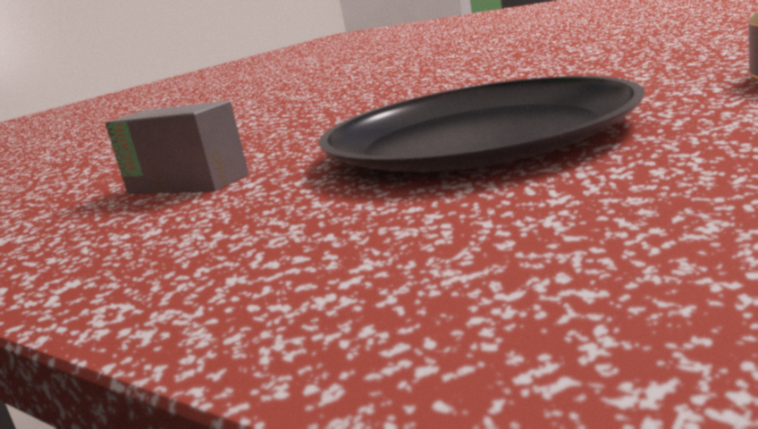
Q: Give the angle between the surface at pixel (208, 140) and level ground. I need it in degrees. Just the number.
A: 90
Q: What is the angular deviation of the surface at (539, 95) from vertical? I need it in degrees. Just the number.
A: 64
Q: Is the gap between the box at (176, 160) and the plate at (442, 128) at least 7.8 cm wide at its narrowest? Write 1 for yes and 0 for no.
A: 0
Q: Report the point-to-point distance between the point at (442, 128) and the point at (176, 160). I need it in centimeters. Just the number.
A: 14.3
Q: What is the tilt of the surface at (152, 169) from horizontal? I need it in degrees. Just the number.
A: 90
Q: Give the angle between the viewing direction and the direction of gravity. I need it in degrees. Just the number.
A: 72
